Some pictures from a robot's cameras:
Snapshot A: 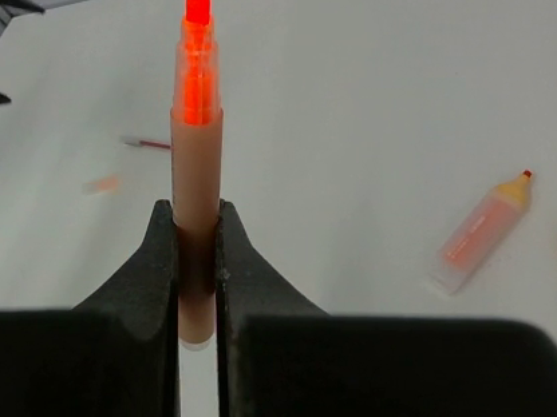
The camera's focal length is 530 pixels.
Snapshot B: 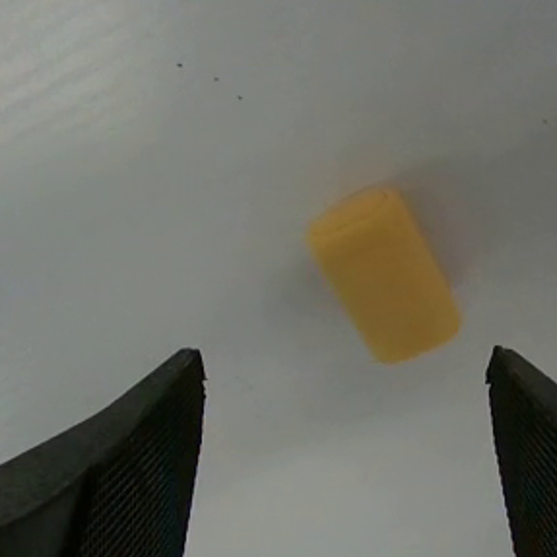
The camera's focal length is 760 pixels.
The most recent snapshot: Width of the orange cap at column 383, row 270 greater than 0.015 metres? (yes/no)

Yes.

